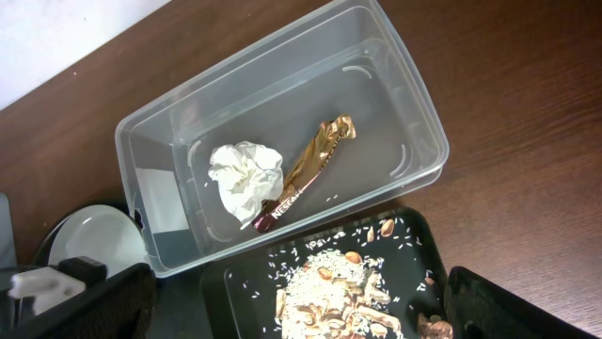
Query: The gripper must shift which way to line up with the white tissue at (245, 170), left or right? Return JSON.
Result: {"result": "left"}
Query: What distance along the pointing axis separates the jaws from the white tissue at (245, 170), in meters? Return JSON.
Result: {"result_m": 0.249}
